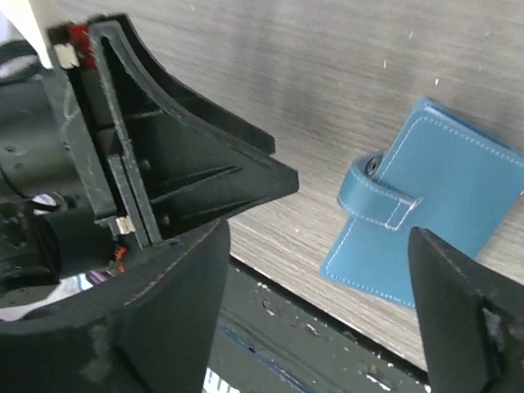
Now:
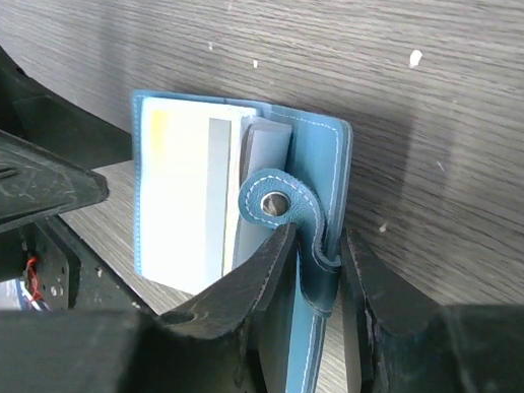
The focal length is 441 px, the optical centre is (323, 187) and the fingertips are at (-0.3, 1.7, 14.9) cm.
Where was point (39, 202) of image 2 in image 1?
[250, 194]
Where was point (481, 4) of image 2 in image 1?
out of view
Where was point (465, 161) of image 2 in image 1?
out of view
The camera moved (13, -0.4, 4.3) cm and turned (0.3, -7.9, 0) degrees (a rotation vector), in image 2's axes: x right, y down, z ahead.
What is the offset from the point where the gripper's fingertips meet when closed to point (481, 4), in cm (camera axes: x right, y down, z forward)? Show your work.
Match in image 1: out of view, so can't triangulate
Depth by eye ~ 13.3 cm
Right of the camera = (x - centre x) * depth / focal length = (481 - 323) * 13.3 / 441 = 4.8 cm
Down from the camera = (y - centre y) * depth / focal length = (4 - 187) * 13.3 / 441 = -5.5 cm
Offset = (right, down, depth) - fingertips = (4.8, -5.5, 13.3) - (-0.3, 1.7, 14.9) = (5.1, -7.2, -1.6) cm
Between the fingers? no
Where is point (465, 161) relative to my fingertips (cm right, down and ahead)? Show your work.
Match in image 1: out of view, so can't triangulate
Depth by eye ~ 14.2 cm
Right of the camera = (x - centre x) * depth / focal length = (465 - 323) * 14.2 / 441 = 4.6 cm
Down from the camera = (y - centre y) * depth / focal length = (161 - 187) * 14.2 / 441 = -0.8 cm
Offset = (right, down, depth) - fingertips = (4.6, -0.8, 14.2) - (-0.3, 1.7, 14.9) = (4.9, -2.5, -0.7) cm
Between the fingers? no
